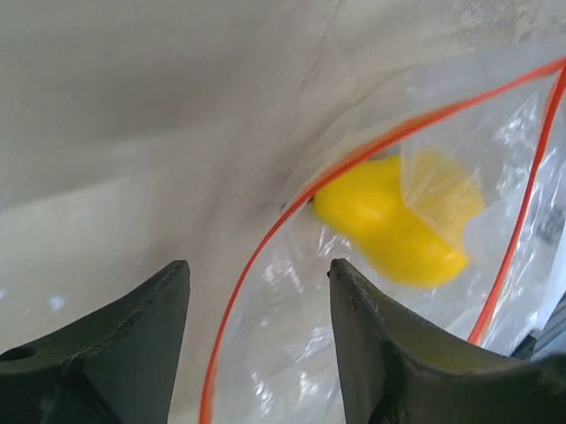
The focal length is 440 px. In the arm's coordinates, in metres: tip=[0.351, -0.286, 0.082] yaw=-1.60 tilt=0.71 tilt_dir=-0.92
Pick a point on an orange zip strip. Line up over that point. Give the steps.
Orange zip strip: pixel (563, 66)
Going straight down, the gripper lands at: (183, 201)
Gap right in the image ≈ 0.320 m
Gap up in the image ≈ 0.039 m
Image right, in the arm's axes = (cos(yaw), sin(yaw)) = (cos(-1.60), sin(-1.60)) = (-0.029, -1.000)
Image up, in the arm's axes = (-sin(yaw), cos(yaw)) = (1.000, -0.029)
Move = gap right × image right + gap up × image up = 0.320 × (-0.029, -1.000) + 0.039 × (1.000, -0.029) = (0.030, -0.321) m
New position = tip + move = (0.351, -0.286) + (0.030, -0.321) = (0.381, -0.607) m
Length of the move = √(0.030² + (-0.321)²) = 0.322 m
Lined up before moving (within 0.02 m)? 0.322 ≥ 0.02, so no
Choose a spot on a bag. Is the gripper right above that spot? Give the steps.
Bag: pixel (528, 122)
Going straight down, the gripper lands at: (183, 201)
Gap right in the image ≈ 0.289 m
Gap up in the image ≈ -0.002 m
Image right, in the arm's axes = (cos(yaw), sin(yaw)) = (cos(-1.60), sin(-1.60)) = (-0.029, -1.000)
Image up, in the arm's axes = (-sin(yaw), cos(yaw)) = (1.000, -0.029)
Move = gap right × image right + gap up × image up = 0.289 × (-0.029, -1.000) + (-0.002) × (1.000, -0.029) = (-0.010, -0.289) m
New position = tip + move = (0.351, -0.286) + (-0.010, -0.289) = (0.341, -0.575) m
Length of the move = √((-0.010)² + (-0.289)²) = 0.289 m
Lined up (within 0.02 m)? 0.289 ≥ 0.02, so no
